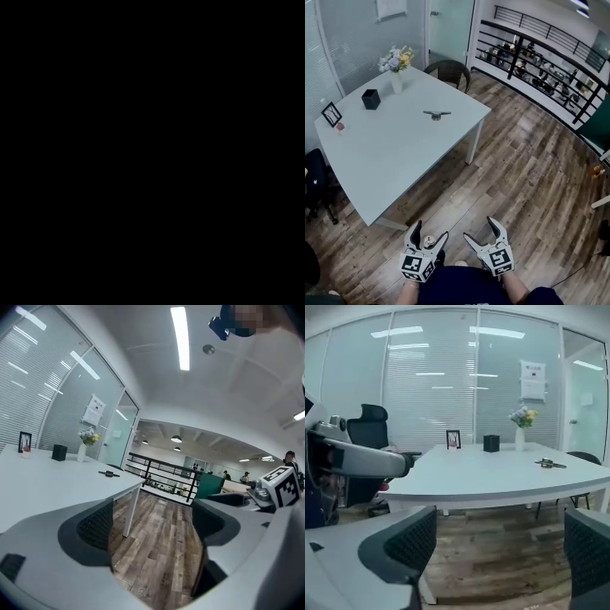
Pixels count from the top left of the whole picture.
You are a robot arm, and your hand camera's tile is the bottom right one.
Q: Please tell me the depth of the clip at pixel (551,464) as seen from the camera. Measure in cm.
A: 61.0 cm
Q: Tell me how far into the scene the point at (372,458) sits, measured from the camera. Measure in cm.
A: 12.8 cm
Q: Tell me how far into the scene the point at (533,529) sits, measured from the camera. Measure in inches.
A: 46.5 in
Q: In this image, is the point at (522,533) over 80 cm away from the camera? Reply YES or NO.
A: YES
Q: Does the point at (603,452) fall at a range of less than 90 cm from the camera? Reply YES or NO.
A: NO
